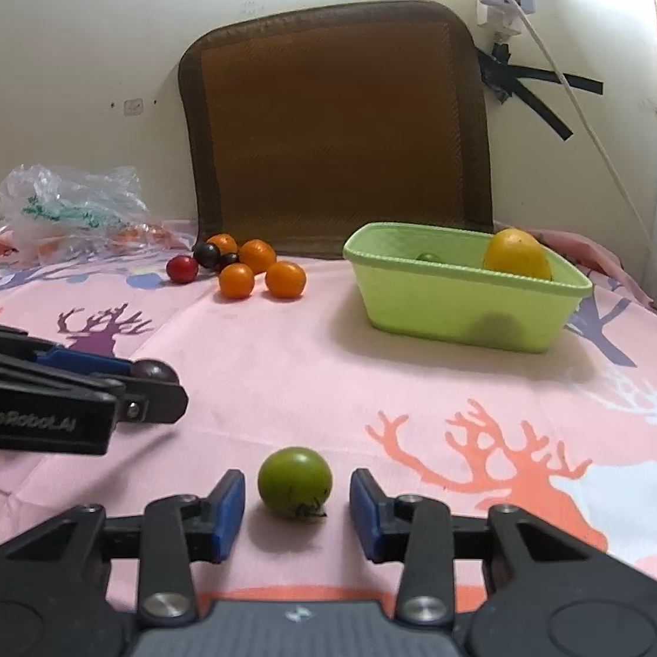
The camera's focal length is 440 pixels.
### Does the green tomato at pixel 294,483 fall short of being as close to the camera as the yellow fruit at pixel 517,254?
no

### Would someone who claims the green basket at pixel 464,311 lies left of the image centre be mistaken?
yes

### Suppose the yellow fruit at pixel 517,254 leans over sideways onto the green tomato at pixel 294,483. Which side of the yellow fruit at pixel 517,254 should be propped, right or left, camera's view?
left

